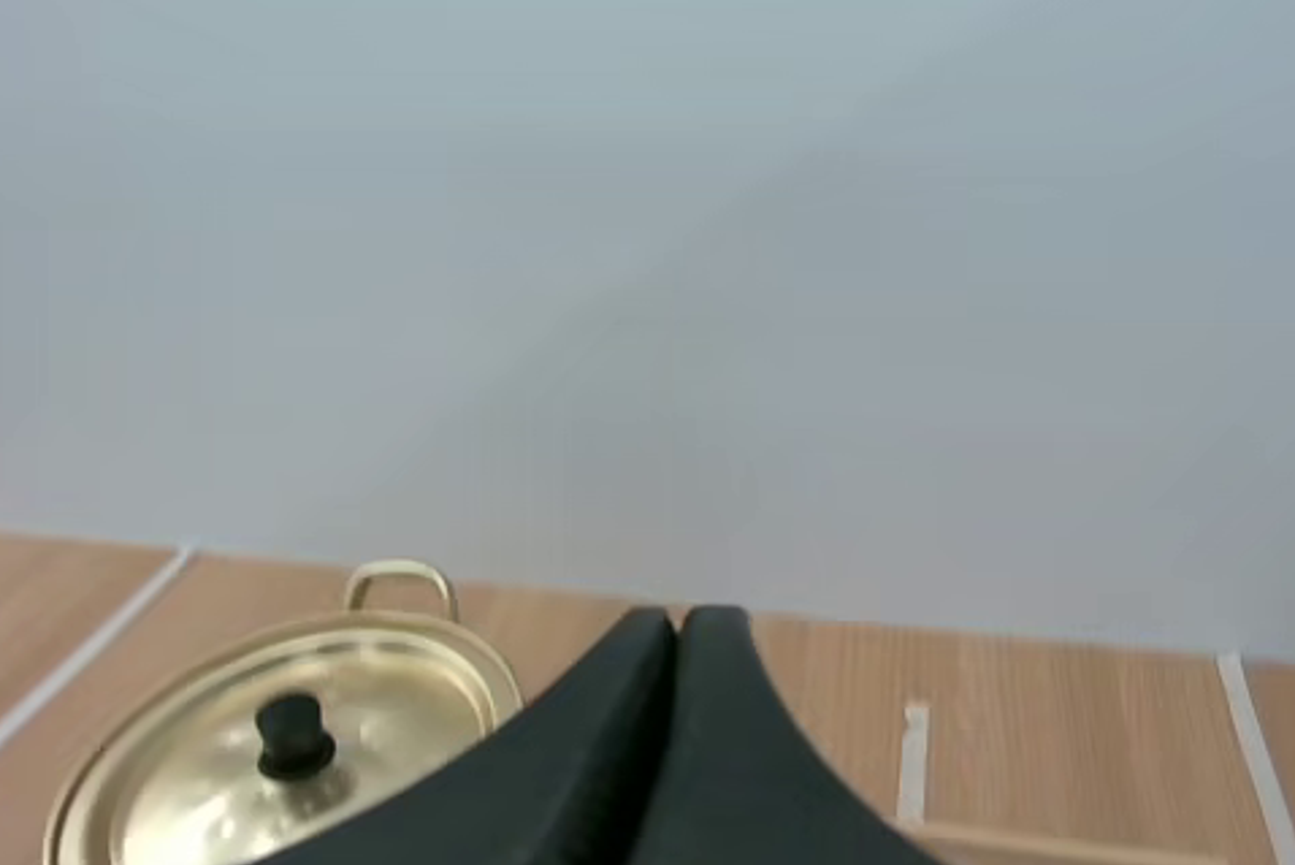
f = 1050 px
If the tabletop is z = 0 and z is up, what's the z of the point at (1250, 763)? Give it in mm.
roughly 0 mm

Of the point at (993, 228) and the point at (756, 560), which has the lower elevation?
the point at (756, 560)

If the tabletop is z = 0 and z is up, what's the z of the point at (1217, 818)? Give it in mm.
roughly 0 mm

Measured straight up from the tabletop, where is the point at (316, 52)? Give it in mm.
roughly 304 mm

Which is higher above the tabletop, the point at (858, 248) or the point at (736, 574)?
the point at (858, 248)

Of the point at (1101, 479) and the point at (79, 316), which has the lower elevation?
the point at (1101, 479)

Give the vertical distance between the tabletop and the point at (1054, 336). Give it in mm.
roughly 182 mm

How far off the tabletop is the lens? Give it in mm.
roughly 394 mm

